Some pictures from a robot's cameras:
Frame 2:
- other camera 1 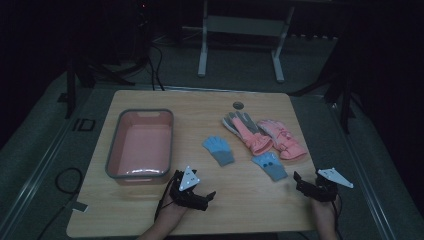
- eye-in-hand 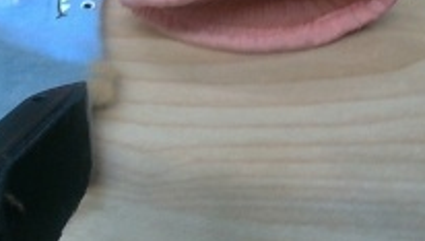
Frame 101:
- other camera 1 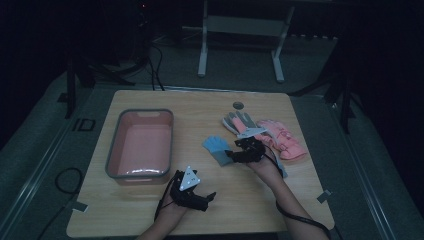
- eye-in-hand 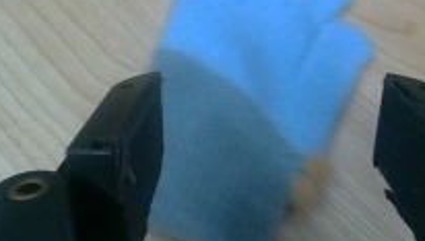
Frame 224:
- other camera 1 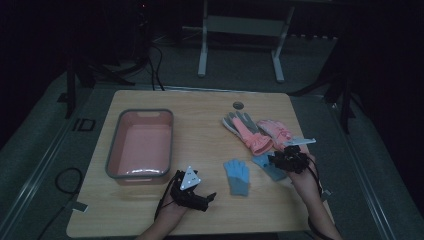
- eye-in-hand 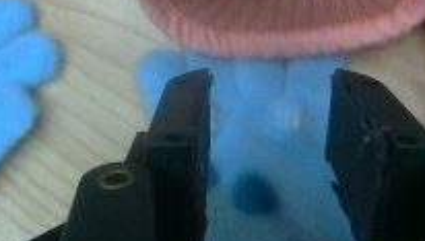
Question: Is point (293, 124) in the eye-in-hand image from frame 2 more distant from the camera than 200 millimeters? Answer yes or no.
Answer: no

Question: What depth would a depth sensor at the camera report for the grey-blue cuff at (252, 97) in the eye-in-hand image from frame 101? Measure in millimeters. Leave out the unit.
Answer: 153

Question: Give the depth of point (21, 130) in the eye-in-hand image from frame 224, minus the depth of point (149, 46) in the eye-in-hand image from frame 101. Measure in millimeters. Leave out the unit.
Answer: -25

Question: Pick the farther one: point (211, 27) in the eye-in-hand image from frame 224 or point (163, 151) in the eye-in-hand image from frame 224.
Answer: point (211, 27) in the eye-in-hand image from frame 224

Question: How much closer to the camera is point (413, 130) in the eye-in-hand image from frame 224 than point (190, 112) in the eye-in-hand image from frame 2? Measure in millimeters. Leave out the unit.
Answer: 75

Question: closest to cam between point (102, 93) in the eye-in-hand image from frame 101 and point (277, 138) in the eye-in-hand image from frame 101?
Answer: point (277, 138) in the eye-in-hand image from frame 101

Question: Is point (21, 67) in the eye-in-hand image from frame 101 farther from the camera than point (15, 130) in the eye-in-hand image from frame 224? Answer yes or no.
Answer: yes

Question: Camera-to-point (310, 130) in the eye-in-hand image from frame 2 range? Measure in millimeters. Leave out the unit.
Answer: 143

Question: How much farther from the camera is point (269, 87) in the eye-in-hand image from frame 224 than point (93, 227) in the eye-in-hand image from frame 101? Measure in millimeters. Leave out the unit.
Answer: 76

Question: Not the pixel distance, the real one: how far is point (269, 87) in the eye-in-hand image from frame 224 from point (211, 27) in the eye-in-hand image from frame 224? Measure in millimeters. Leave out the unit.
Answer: 28

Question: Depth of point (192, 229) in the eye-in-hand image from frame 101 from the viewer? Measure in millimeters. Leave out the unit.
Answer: 133

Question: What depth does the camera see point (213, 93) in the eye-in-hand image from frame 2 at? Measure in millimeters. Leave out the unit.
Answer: 154

